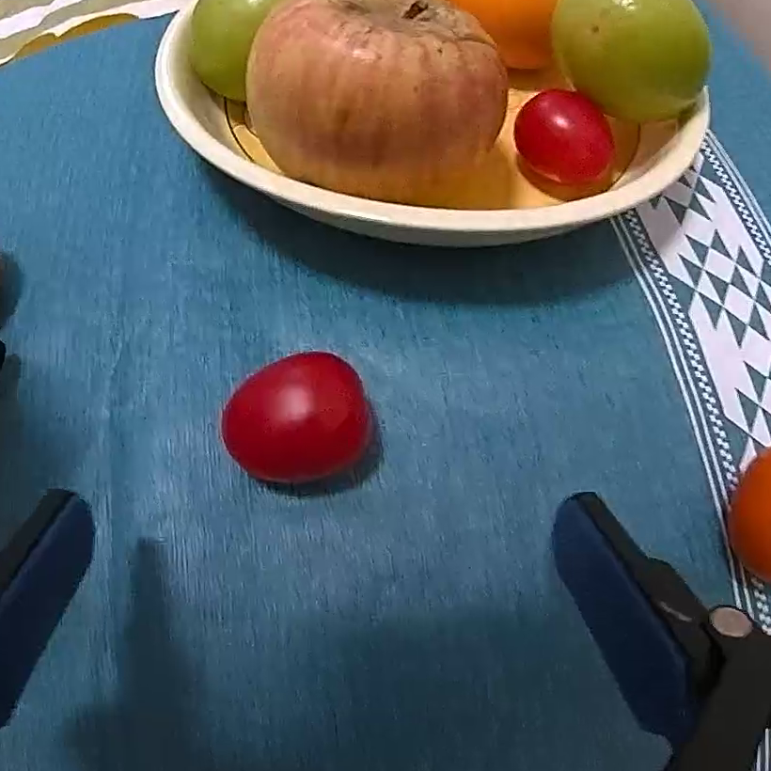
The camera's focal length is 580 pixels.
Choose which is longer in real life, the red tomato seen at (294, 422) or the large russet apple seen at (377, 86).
the large russet apple
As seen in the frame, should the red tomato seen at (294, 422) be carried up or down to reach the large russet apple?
up
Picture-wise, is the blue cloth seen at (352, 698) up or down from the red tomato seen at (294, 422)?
down
